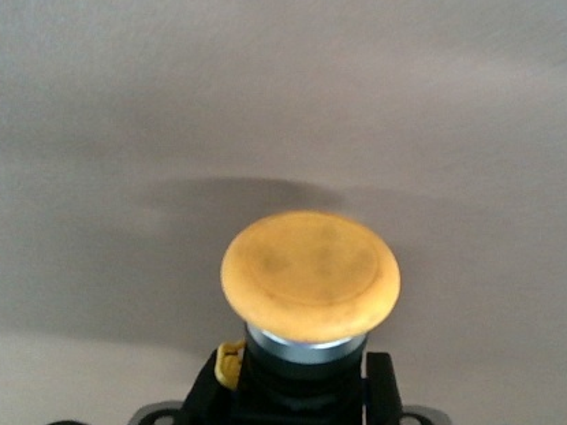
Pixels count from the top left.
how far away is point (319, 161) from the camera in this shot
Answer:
13.7 cm
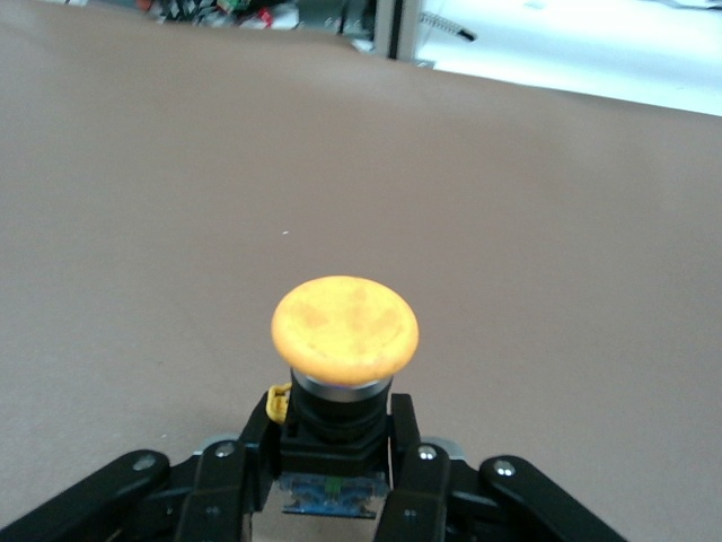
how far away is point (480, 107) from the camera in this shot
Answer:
40.9 cm
